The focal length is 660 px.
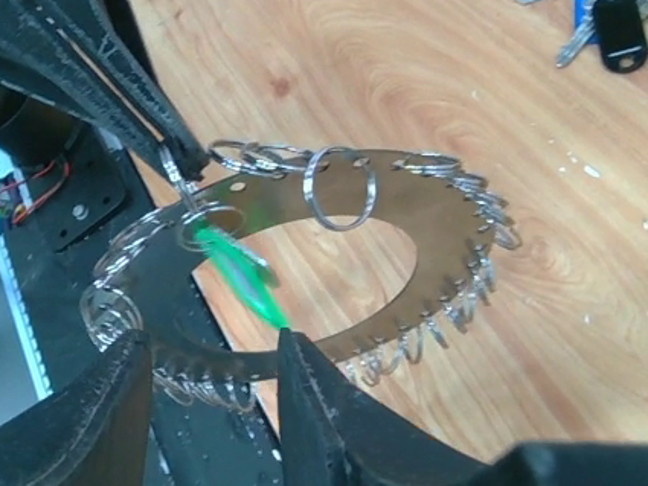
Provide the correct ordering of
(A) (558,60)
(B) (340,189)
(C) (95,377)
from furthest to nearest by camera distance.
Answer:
(A) (558,60) → (B) (340,189) → (C) (95,377)

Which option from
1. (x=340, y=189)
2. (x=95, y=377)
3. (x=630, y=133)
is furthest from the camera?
(x=630, y=133)

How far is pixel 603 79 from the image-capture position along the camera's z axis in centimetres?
37.8

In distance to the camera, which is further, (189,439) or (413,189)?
(189,439)

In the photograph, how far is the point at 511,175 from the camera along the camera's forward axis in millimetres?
372

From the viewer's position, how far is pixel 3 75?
0.185 metres

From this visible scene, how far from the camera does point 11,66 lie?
7.23 inches

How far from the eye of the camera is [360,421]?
8.9 centimetres

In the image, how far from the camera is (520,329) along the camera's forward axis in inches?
13.31

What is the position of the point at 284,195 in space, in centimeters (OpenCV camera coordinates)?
(-1.1, -1.3, 18.0)

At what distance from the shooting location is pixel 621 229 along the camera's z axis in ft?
1.127

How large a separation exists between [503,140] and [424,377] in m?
0.138

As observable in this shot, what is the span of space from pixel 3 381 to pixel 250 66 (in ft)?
0.916

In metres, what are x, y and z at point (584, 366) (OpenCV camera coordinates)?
(0.118, 0.057, 0.323)

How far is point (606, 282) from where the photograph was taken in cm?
33.5

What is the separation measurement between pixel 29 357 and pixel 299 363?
1.200 feet

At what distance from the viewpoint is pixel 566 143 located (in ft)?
1.214

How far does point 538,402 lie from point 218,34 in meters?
0.335

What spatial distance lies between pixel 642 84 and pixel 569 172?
60 millimetres

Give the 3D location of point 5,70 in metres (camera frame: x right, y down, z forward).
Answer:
(-0.095, -0.052, 0.185)

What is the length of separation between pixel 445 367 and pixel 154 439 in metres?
0.168

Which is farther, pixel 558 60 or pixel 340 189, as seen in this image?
pixel 558 60

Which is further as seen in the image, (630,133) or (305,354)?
(630,133)
